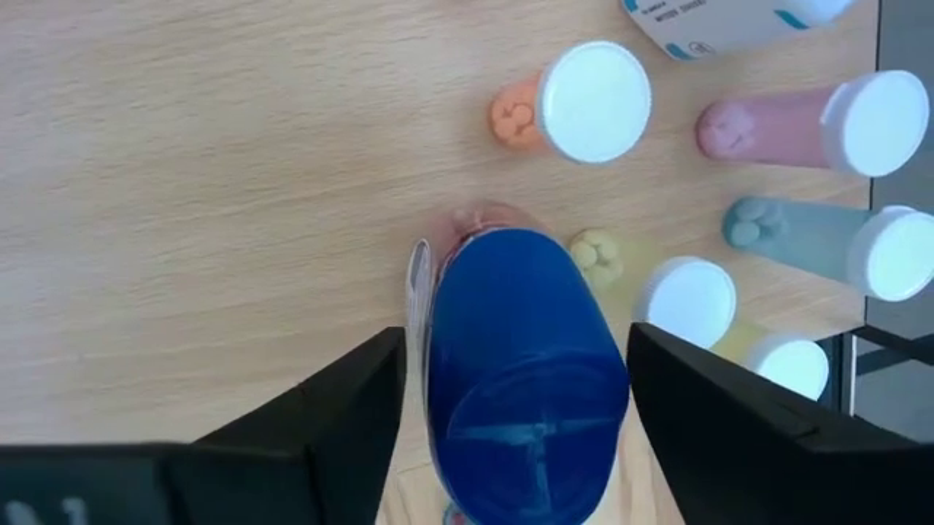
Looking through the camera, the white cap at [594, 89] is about 0.104 m away.
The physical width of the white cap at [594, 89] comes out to 0.026 m.
